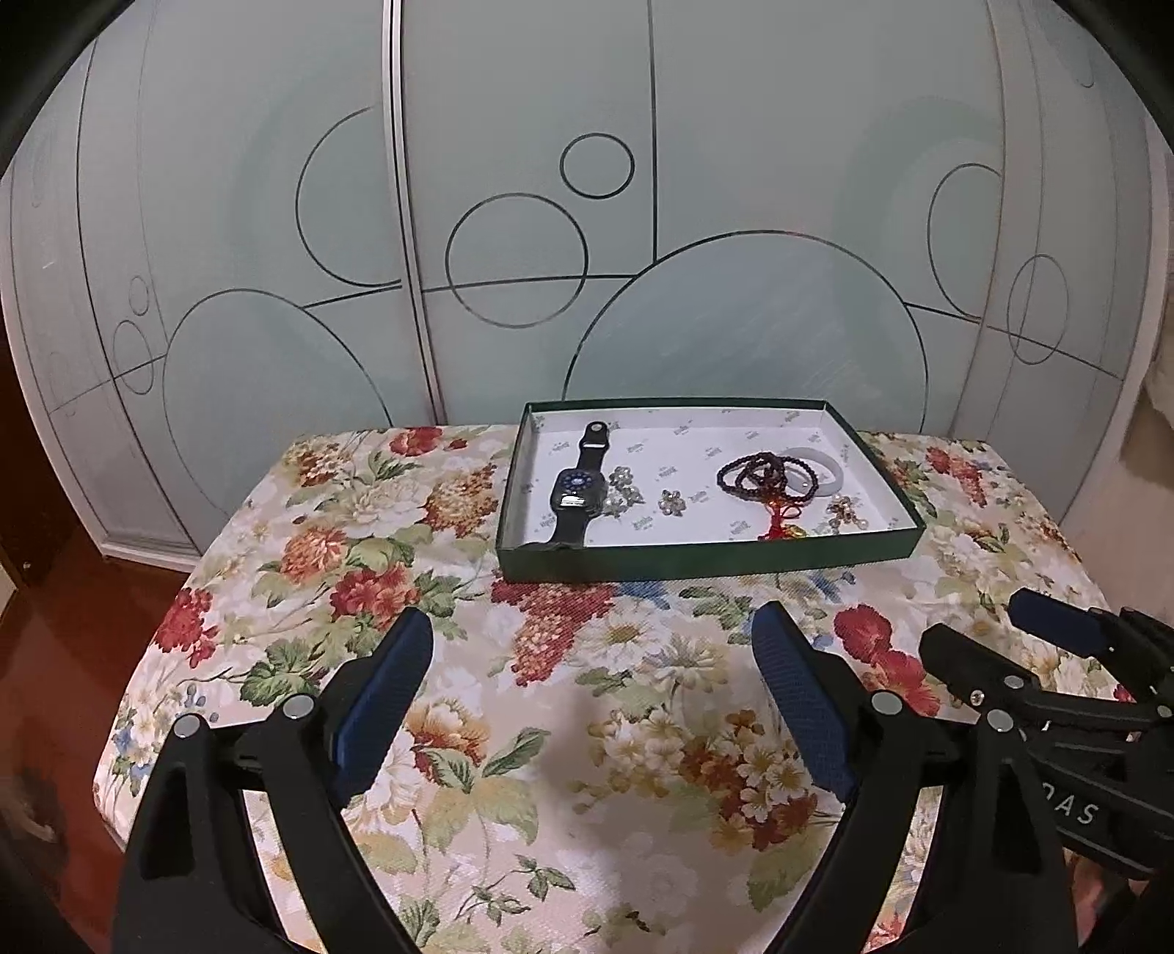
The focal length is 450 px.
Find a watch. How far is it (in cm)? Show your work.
Position in the image: (580, 488)
Edges: (556, 480), (606, 485)
Span in pixels = sqrt((606 - 556)**2 + (485 - 480)**2) = 50 px
True span ~ 4.1 cm
Distance from the camera = focal length * true span / span in pixels = 450 * 4.1 / 50 = 36.9 cm
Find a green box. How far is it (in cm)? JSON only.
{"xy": [687, 435], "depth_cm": 45.2}
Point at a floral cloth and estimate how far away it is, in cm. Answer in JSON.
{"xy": [593, 776], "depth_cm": 19.9}
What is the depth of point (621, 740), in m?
0.22
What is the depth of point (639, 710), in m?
0.23
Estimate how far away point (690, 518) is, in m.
0.35
